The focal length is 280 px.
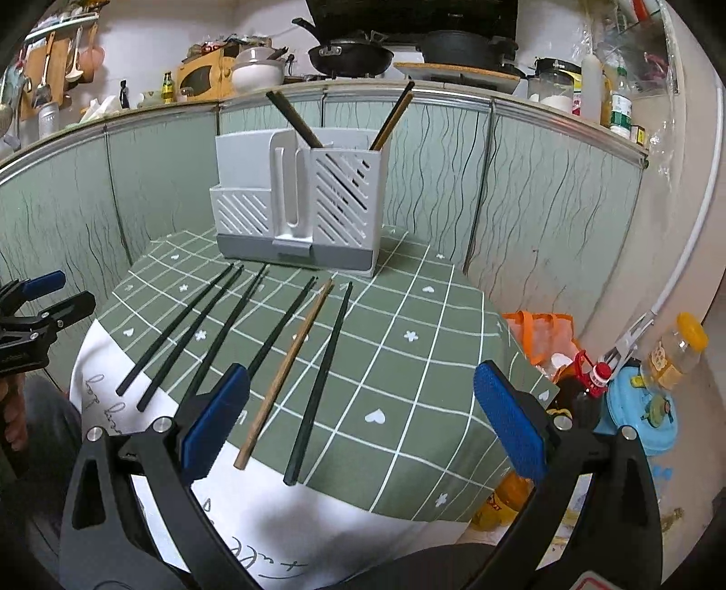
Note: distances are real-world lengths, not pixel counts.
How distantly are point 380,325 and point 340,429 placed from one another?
0.126m

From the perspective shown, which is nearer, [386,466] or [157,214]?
[386,466]

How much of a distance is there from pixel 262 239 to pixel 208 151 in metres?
0.760

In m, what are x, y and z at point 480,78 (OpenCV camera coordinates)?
(0.378, -0.666, 0.629)

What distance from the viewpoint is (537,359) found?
56.0 centimetres

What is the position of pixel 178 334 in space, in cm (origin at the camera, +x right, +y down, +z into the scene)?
(-19.8, 4.9, 25.5)

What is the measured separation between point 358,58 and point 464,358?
996 mm

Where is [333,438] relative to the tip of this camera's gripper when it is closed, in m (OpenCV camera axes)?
(-0.021, 0.072, 0.055)

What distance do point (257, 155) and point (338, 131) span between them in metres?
0.113

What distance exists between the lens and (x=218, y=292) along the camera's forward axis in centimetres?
31.3

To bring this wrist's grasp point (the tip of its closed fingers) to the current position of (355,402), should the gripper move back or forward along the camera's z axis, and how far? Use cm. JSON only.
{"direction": "forward", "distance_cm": 8.4}

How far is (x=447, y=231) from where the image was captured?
70.9 centimetres

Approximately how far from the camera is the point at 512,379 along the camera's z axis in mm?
247

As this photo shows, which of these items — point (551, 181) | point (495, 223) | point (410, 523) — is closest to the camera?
point (410, 523)

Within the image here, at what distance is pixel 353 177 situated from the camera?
29.6cm

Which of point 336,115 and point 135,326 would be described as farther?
point 336,115

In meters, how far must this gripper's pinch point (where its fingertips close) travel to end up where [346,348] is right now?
0.133

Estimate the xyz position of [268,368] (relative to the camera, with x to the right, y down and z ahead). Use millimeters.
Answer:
(-82, 70, 233)

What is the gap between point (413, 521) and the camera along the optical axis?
0.517 ft

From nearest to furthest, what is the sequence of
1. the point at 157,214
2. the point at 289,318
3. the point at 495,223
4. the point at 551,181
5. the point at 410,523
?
the point at 410,523 < the point at 289,318 < the point at 551,181 < the point at 495,223 < the point at 157,214

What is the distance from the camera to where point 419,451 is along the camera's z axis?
0.578ft

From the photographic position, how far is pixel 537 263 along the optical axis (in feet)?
2.052

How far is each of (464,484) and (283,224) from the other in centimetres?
36.6

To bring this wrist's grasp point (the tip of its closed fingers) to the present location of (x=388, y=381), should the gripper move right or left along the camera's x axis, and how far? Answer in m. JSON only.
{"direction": "right", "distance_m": 0.023}

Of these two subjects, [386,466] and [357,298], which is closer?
[386,466]

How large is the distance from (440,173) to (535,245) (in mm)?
308

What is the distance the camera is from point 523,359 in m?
0.260
